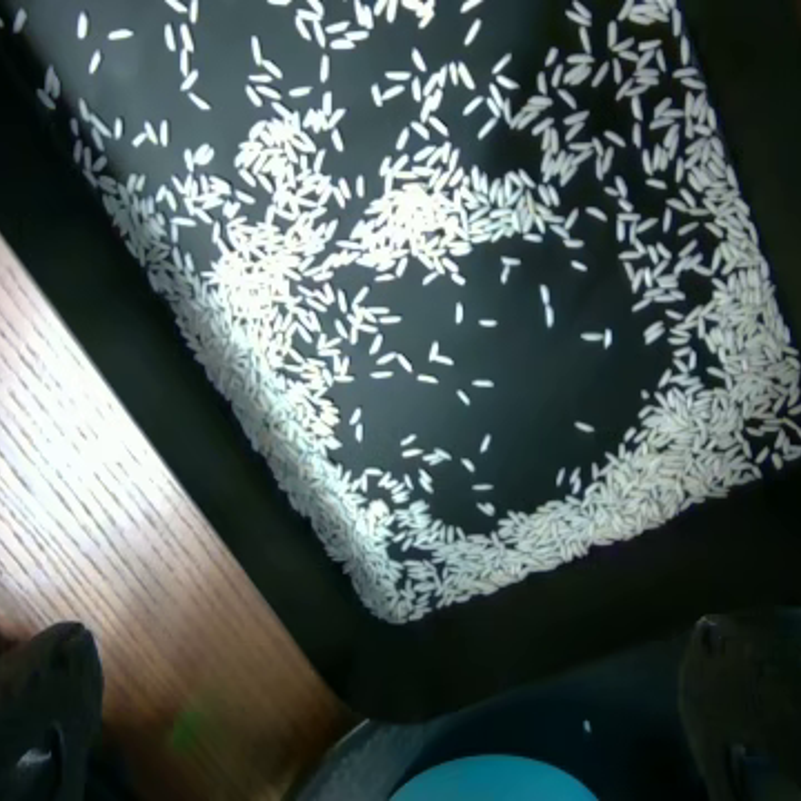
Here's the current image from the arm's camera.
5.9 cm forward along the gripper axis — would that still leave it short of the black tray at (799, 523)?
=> Yep
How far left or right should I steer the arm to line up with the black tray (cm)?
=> Maybe 12.8 cm right.
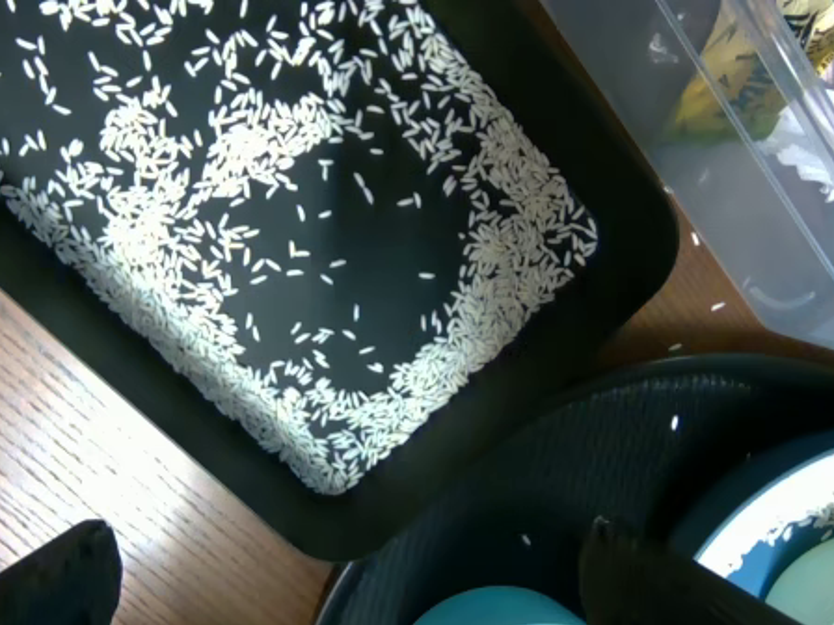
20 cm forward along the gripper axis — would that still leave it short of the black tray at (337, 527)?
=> Nope
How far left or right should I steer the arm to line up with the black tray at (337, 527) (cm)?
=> Maybe 0.6 cm left.
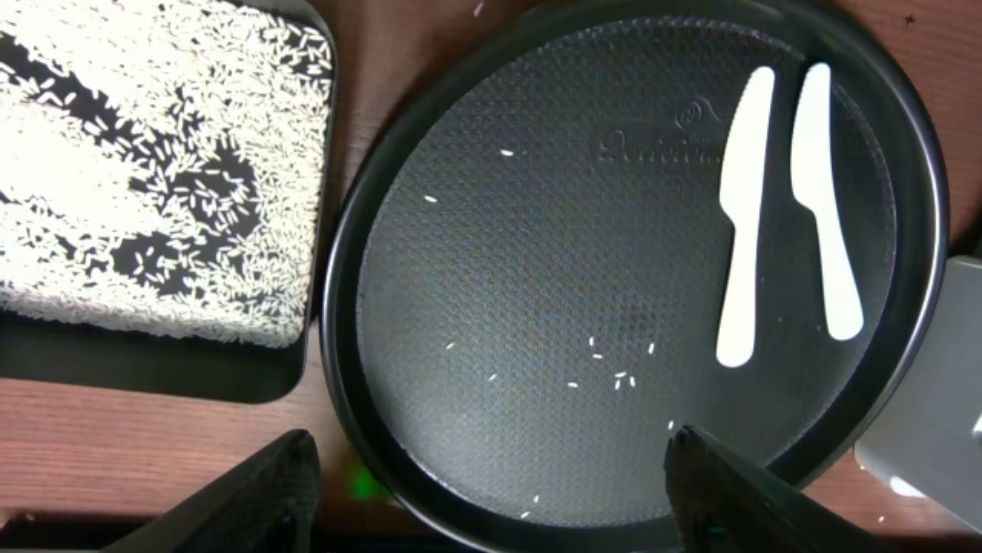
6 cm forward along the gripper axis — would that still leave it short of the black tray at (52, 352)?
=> Yep
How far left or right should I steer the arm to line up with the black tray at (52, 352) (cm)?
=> Maybe 21.7 cm left.
